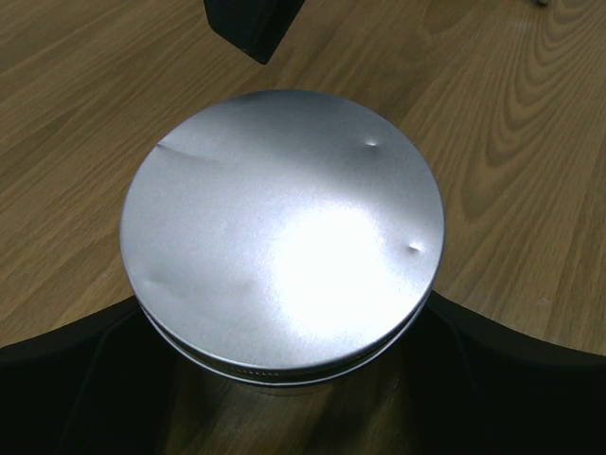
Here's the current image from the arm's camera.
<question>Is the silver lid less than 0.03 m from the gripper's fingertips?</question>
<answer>no</answer>
